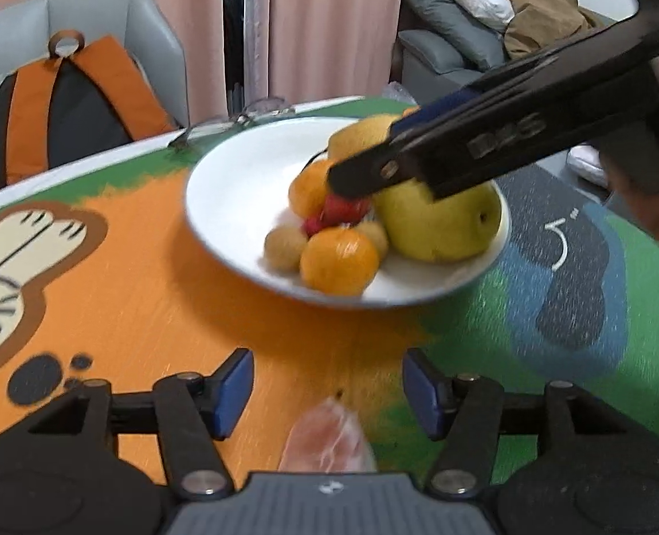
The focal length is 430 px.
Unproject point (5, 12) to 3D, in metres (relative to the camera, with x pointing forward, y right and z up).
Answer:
(0.483, -0.574, 0.446)

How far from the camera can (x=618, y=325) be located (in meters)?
0.235

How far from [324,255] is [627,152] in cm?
14.5

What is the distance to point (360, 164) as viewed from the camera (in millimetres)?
149

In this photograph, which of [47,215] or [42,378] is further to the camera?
[47,215]

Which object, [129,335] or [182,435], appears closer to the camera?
[182,435]

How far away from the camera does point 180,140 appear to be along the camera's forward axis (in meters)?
0.345

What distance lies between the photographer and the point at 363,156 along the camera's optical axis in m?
0.147

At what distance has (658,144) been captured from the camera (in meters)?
0.110

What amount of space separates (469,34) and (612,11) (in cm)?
87.7

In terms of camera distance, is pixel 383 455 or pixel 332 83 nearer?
pixel 383 455

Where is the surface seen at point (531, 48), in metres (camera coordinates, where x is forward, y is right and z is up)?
(1.620, 0.935, 1.006)

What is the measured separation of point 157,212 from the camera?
290 millimetres

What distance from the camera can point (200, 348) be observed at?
207mm

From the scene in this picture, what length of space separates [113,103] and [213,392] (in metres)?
0.563

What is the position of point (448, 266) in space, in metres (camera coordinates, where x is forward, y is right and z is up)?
(0.237, 0.068, 0.001)

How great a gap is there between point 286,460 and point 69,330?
0.143 metres

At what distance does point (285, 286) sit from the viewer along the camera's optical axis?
190 mm

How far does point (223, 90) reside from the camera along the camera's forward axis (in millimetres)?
1467

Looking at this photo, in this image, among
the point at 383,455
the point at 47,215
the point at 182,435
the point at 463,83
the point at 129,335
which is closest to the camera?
the point at 182,435

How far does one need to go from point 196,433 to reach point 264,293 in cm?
16.3

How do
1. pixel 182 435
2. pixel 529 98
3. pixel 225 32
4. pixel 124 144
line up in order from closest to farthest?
pixel 182 435 < pixel 529 98 < pixel 124 144 < pixel 225 32

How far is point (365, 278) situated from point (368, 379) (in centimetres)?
5.0
